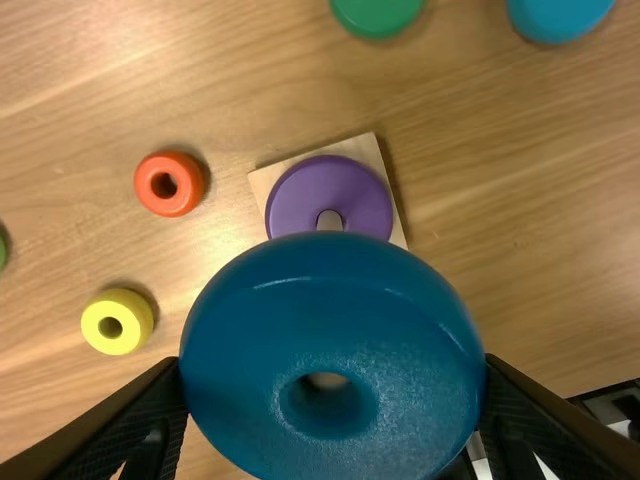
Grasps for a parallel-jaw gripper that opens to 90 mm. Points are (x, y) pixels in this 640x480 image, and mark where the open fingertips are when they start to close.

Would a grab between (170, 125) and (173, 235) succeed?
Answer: Yes

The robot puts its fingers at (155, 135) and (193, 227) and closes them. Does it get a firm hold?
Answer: Yes

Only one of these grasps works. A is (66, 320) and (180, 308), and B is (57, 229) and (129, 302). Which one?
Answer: A

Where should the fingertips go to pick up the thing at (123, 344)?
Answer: [[86, 282], [158, 348]]

